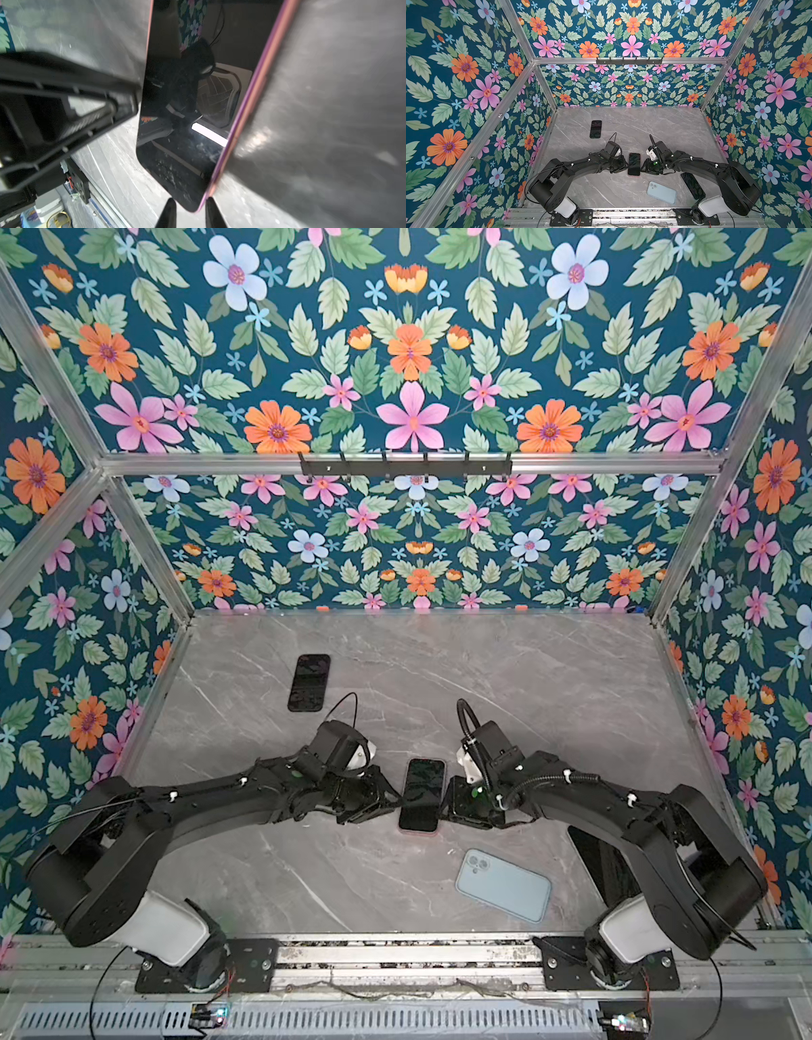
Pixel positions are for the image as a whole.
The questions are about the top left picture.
Distance, please: fingertips to the cased phone at pixel <184, 99>. Give it in inches. A rough figure will do. Don't use digits.

two inches

